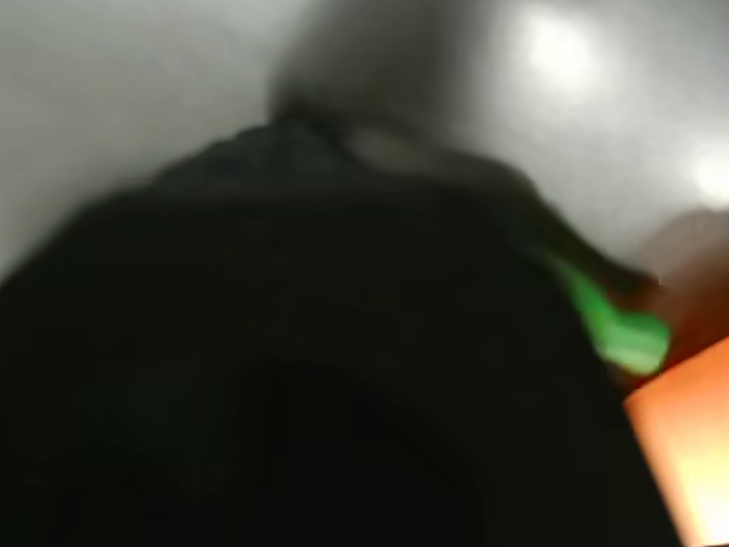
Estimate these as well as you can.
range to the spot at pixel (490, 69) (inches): 4.2
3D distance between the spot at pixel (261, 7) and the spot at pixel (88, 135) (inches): 1.7
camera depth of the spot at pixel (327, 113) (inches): 4.5
